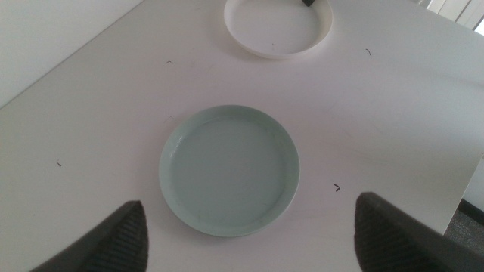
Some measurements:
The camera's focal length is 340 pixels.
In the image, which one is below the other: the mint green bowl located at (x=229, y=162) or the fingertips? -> the fingertips
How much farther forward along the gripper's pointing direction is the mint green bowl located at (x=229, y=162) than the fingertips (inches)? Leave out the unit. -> 13.4
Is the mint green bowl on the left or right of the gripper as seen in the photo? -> left
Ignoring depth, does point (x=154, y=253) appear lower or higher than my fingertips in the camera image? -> lower
